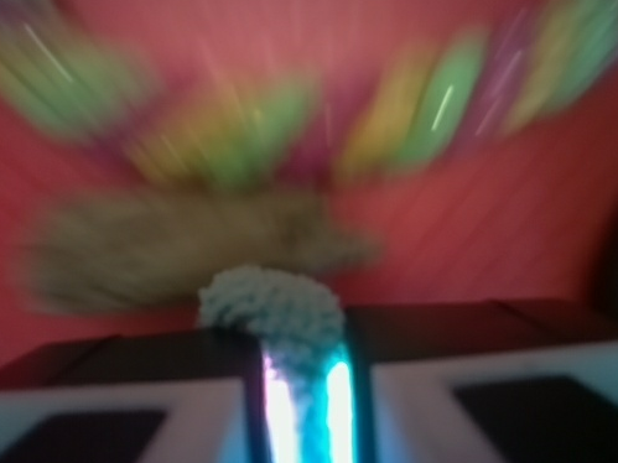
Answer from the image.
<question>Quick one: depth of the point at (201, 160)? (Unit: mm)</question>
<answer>75 millimeters from the camera.</answer>
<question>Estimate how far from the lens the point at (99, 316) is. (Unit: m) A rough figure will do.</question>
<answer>It's roughly 0.09 meters from the lens.</answer>
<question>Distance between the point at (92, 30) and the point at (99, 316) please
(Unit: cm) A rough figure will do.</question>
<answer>Best guess: 6 centimeters.</answer>
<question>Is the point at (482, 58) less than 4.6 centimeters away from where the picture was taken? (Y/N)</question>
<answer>N.</answer>
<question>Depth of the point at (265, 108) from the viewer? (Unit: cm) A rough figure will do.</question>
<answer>Depth: 8 centimeters.</answer>
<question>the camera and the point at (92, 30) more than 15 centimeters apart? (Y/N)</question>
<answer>N.</answer>
